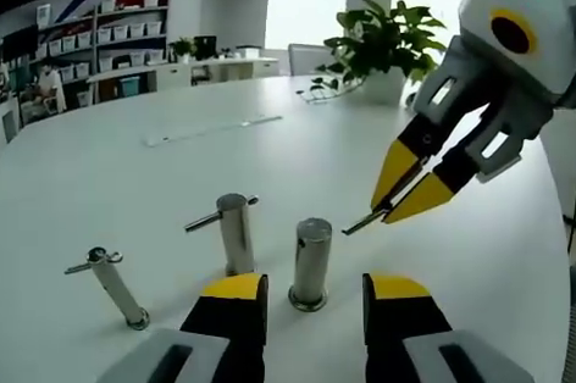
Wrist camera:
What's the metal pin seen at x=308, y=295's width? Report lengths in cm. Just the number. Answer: 1.7
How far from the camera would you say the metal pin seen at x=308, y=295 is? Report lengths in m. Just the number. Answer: 0.149
